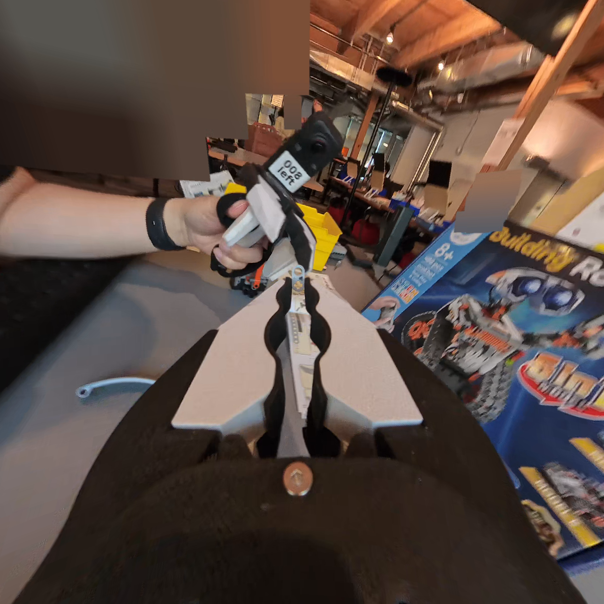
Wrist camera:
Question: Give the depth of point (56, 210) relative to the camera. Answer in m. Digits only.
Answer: 0.290

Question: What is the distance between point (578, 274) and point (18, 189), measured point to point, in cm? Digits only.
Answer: 59.2

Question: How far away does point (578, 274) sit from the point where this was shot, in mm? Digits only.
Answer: 236

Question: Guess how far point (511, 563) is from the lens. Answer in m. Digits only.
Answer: 0.040

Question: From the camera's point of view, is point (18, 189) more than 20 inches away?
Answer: No

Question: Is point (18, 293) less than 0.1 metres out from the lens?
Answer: No

